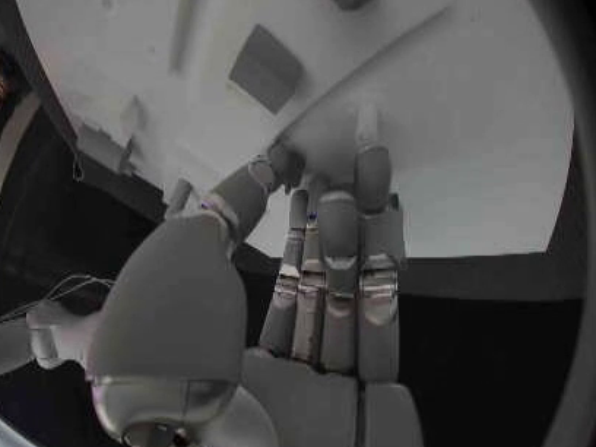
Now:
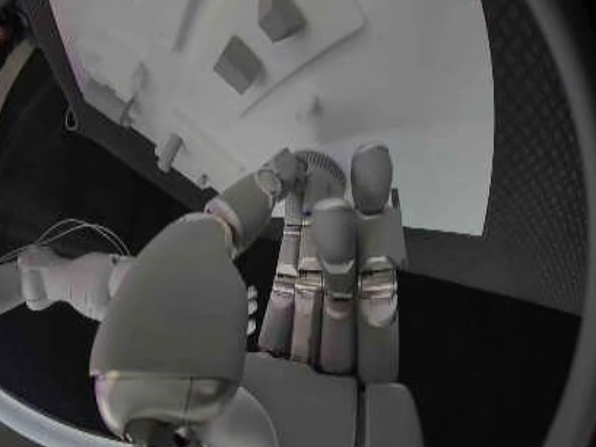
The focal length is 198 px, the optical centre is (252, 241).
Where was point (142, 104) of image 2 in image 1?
[142, 147]
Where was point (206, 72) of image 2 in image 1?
[218, 91]
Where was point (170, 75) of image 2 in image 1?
[170, 106]
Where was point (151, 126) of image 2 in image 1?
[156, 171]
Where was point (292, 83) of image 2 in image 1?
[344, 94]
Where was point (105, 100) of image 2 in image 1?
[101, 146]
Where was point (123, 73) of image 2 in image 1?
[113, 112]
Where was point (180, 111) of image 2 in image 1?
[187, 151]
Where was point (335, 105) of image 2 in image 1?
[402, 120]
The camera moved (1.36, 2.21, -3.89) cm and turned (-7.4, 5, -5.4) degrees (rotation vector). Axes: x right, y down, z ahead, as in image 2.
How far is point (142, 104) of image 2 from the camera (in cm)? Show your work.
Same point in image 1: (142, 147)
Lens distortion: too large to triangulate
Depth by eye ~ 20.1 cm
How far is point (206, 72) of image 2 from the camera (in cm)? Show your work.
Same point in image 1: (218, 91)
Lens distortion: too large to triangulate
Depth by eye ~ 12.3 cm
